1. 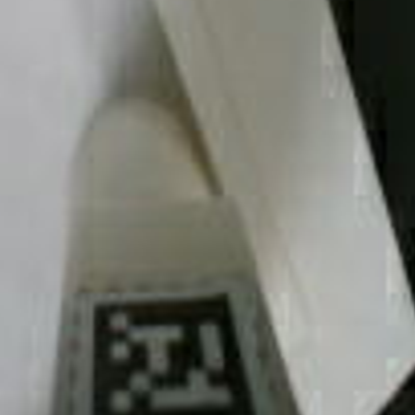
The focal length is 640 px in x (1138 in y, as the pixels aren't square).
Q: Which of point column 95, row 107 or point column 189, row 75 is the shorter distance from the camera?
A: point column 189, row 75
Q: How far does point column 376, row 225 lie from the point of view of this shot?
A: roughly 5.4in
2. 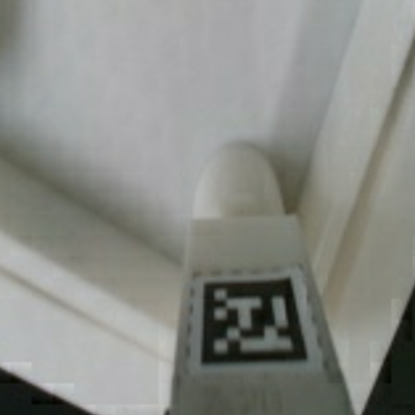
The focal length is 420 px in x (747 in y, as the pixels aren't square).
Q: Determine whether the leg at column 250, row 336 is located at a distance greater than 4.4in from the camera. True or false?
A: false
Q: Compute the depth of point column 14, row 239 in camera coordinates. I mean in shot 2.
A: roughly 5.0in
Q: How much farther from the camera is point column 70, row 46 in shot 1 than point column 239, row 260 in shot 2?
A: 1.7in
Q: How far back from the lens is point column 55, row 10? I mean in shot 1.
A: roughly 5.3in
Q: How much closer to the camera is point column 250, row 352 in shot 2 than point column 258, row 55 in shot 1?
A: 1.9in
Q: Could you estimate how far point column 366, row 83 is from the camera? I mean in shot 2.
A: roughly 4.6in
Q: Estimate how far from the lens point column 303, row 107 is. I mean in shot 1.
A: roughly 5.0in
